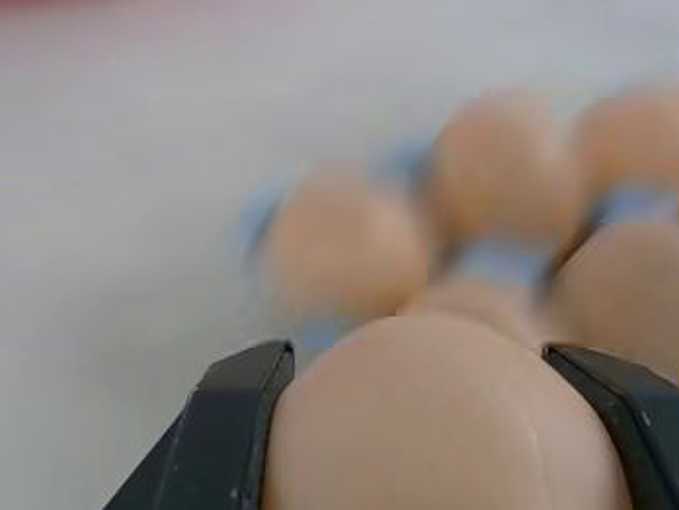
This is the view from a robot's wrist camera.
Please identify which of the surface at (295,430) and the surface at (555,213) is nearest the camera. the surface at (295,430)
Which is farther from the spot the photo was taken from, the surface at (170,483) or the surface at (584,178)? the surface at (584,178)
Compared with the surface at (393,432), is the surface at (436,204) farther from the camera? Answer yes or no. yes
So how far away from us is the surface at (359,241) in this picture? 15.5 cm
If I drew a straight line from the surface at (359,241) to the surface at (584,178), how long would it be? 6.3 cm
